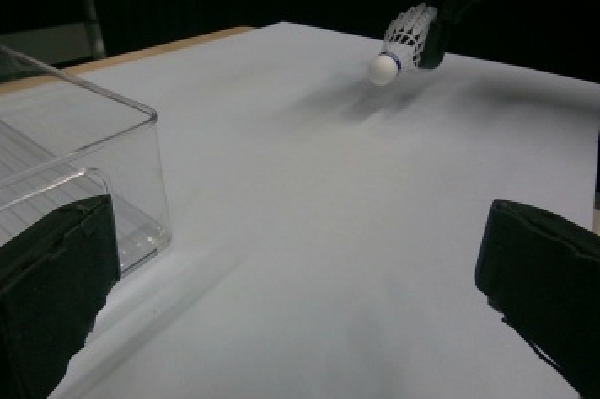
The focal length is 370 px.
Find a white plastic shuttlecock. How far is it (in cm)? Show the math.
Pixel: (398, 58)
Edges: (384, 35), (420, 53)
Size in pixels = √((420 − 384)² + (53 − 35)²) = 40 px
Real size ≈ 3.8 cm
Distance from the camera = focal length × real size / size in pixels = 370 × 3.8 / 40 = 35.1 cm
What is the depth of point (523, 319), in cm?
7.6
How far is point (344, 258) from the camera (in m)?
0.21
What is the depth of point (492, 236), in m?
0.08
